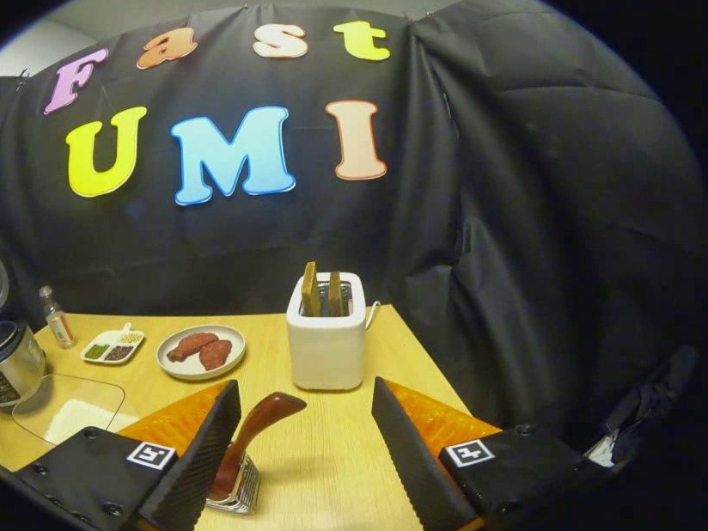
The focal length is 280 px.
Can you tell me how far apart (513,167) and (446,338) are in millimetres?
673

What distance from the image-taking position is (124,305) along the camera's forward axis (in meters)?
0.675

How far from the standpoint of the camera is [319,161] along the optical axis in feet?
2.552

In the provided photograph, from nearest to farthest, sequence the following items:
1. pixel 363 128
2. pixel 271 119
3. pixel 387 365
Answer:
1. pixel 387 365
2. pixel 271 119
3. pixel 363 128

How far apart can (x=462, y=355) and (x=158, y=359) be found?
0.915m

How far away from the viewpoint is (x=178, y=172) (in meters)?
0.647

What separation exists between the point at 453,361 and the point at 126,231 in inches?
47.33

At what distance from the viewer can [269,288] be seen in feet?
2.700

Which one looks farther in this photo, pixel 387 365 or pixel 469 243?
pixel 469 243

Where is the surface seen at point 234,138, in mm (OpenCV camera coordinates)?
(-333, -427, 676)

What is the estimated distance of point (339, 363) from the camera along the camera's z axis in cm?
42.5

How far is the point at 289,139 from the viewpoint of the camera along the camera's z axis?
2.401 ft

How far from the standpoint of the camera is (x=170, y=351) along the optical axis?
1.611 ft

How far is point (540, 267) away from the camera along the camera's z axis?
672 millimetres

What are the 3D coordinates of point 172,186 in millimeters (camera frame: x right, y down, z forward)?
(-519, -272, 651)

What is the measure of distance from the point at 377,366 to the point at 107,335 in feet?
2.352

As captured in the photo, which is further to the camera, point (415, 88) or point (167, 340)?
point (415, 88)

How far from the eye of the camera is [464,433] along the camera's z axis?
0.085 metres

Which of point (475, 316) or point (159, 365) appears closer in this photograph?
point (159, 365)

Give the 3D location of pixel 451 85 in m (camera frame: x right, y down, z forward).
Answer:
(0.402, -0.747, 0.774)

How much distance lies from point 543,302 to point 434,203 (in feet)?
1.651

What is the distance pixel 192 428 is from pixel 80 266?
0.967 metres

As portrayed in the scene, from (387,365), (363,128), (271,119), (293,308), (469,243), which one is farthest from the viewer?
(469,243)
